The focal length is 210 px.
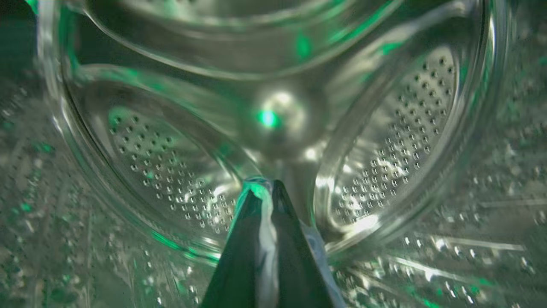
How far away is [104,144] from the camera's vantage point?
0.22m

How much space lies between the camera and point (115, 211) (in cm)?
24.2

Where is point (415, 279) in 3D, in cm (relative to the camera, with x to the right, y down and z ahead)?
(17.8, 16.4, 25.0)

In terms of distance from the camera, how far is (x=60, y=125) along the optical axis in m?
0.19

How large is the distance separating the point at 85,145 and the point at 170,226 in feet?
0.44

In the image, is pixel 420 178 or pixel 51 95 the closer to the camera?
pixel 51 95

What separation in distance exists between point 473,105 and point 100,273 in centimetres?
43.9

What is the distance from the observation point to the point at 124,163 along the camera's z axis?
0.775 feet

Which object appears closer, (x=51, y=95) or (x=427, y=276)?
(x=51, y=95)

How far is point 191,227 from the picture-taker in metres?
0.27

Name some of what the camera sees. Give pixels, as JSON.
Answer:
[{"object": "drum", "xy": [406, 128]}]

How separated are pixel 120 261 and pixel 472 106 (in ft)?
1.41

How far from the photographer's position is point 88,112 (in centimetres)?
20.4

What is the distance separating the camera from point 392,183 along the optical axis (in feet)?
0.89

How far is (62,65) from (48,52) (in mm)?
13

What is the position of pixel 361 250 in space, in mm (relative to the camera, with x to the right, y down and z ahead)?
(128, 146, 294)

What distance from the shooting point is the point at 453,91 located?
0.22 metres
